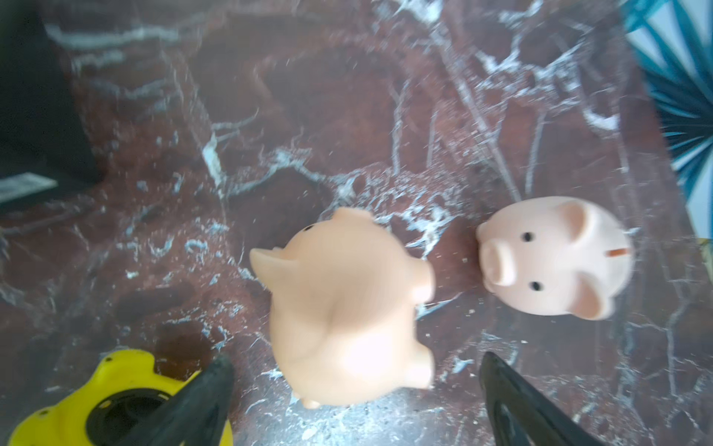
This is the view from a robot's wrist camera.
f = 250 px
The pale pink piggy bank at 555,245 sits 0.19 m from the gripper's fingertips.
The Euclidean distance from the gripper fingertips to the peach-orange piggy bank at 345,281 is 0.05 m.
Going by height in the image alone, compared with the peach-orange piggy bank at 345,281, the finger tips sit lower.
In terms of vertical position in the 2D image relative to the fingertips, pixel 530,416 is further down.
